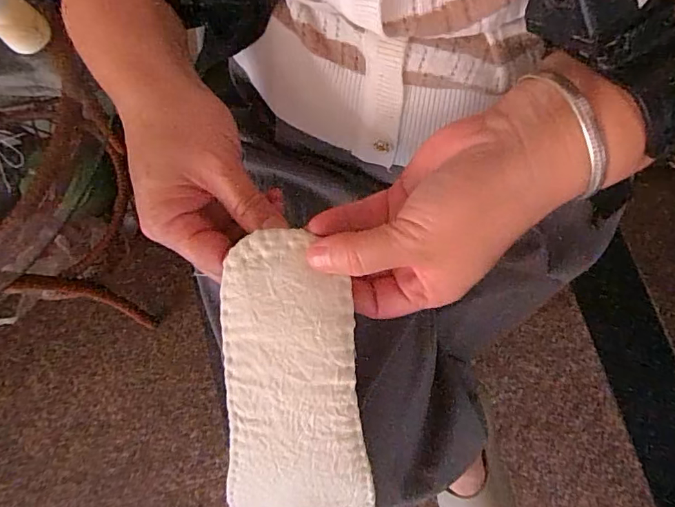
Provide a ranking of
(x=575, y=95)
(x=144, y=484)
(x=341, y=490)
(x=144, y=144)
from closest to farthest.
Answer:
(x=575, y=95)
(x=144, y=144)
(x=341, y=490)
(x=144, y=484)

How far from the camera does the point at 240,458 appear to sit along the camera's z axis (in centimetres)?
25.8

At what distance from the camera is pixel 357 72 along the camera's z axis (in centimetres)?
25.4

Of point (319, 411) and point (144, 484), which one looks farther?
point (144, 484)

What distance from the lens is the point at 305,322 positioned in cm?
22.6

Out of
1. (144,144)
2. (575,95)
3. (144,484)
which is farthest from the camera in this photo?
(144,484)

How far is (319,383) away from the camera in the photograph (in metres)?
0.233

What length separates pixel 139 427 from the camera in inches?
36.44

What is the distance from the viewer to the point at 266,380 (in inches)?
9.29

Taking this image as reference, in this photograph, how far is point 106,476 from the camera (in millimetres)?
905

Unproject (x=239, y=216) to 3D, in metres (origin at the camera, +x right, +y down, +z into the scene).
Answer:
(-0.052, -0.020, 0.250)

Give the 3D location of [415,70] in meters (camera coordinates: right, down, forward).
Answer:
(0.040, -0.095, 0.238)

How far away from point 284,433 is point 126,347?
0.822 m

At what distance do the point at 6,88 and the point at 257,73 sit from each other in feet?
2.622

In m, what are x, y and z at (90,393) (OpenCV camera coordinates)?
(-0.489, 0.276, 0.950)

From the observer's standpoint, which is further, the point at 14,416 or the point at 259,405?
the point at 14,416

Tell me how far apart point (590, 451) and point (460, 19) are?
2.974 feet

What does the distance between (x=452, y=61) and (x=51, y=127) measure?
85.8 centimetres

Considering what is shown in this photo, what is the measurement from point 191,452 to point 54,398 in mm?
295

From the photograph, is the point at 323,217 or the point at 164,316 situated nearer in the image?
the point at 323,217

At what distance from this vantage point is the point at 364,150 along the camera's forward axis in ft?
0.955

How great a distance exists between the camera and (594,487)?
0.833m

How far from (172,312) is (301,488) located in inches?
30.57
